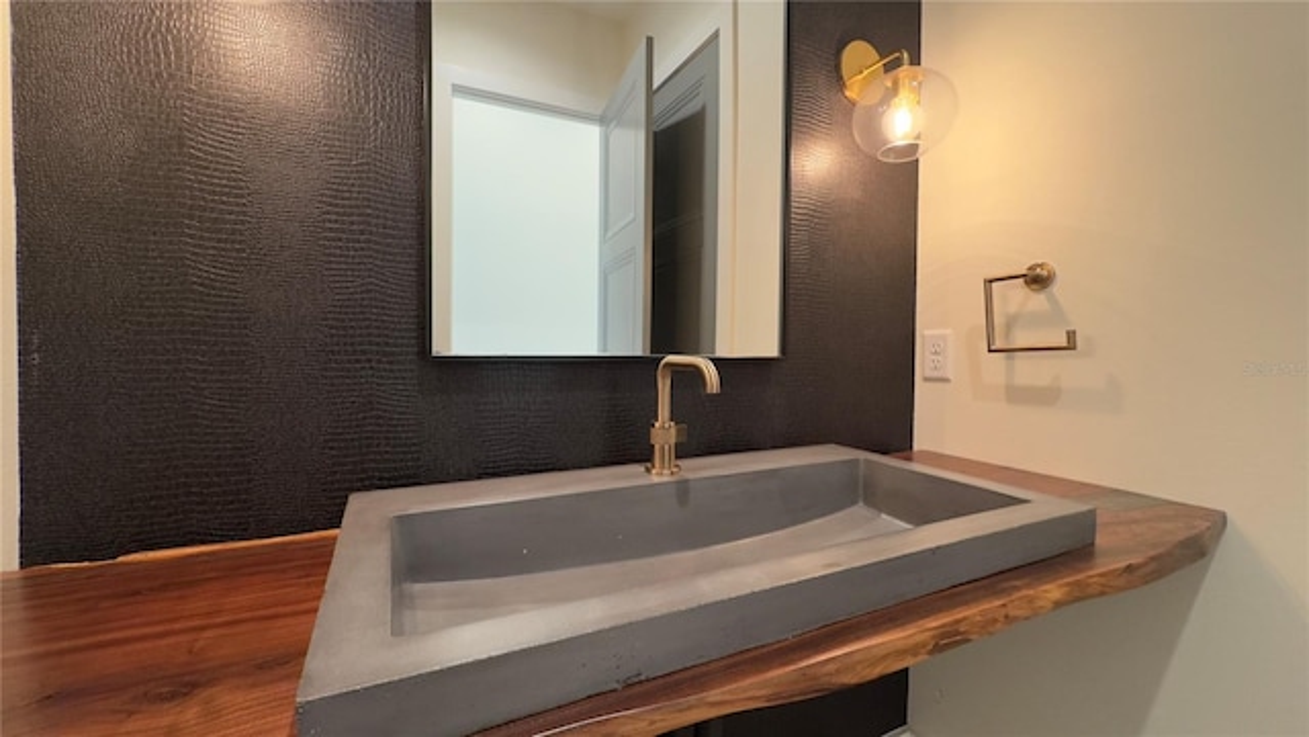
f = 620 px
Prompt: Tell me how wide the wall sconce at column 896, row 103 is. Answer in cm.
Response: 22.1

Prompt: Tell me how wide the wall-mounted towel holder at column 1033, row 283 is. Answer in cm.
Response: 18.0

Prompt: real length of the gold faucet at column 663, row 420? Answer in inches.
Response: 8.3

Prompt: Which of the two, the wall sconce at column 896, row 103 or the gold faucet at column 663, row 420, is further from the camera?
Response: wall sconce

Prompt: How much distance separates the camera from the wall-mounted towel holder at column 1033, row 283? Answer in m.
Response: 1.244

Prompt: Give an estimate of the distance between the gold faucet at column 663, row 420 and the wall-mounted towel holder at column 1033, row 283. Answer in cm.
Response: 80.9

